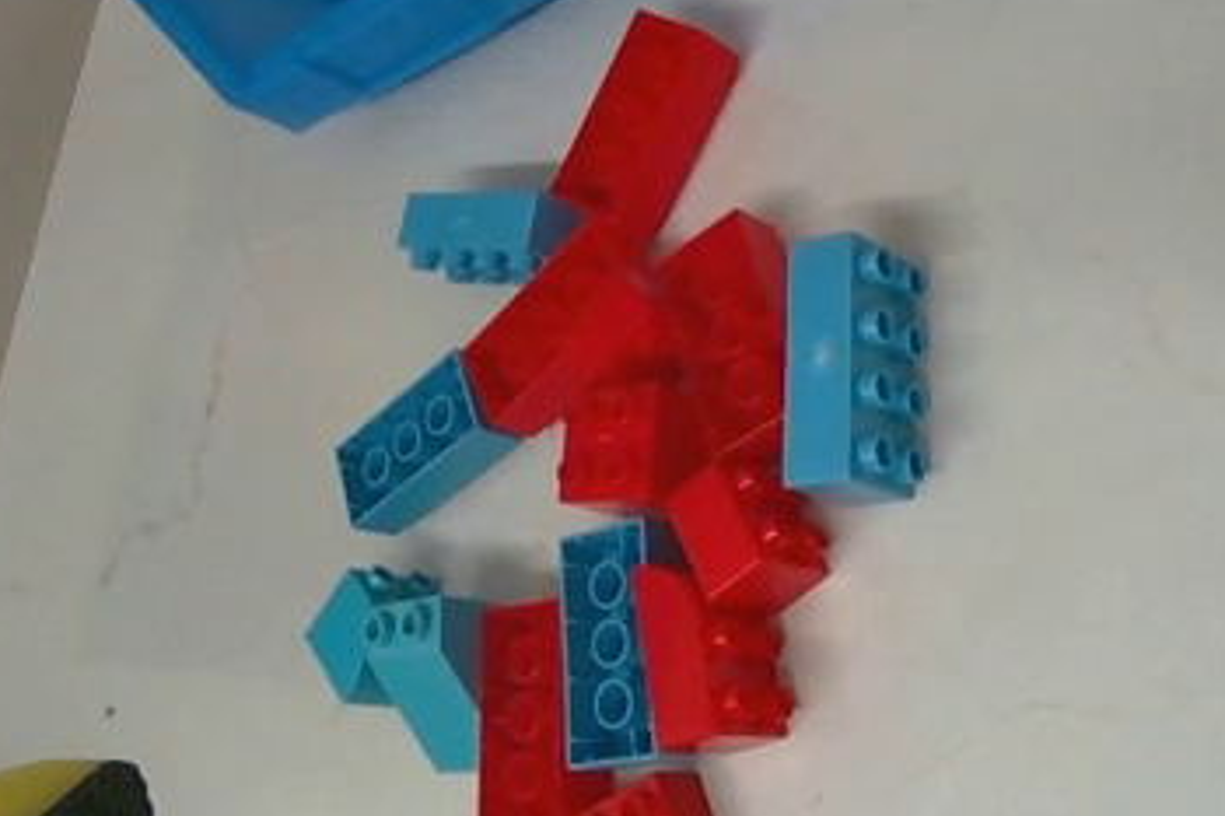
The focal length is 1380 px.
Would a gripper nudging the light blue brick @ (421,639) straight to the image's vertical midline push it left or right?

Right

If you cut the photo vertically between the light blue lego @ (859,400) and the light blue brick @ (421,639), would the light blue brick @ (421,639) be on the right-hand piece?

No

